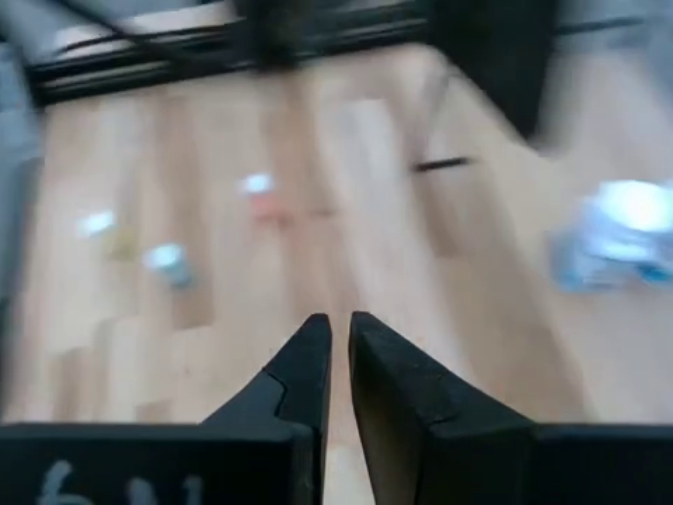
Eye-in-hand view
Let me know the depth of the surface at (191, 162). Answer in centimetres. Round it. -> 62 cm
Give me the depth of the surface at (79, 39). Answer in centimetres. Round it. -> 73 cm
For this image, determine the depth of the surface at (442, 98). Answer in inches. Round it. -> 26 in
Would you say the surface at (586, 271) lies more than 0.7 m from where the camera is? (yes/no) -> no
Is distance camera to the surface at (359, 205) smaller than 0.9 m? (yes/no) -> yes
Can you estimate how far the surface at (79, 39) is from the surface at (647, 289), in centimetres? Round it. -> 85 cm
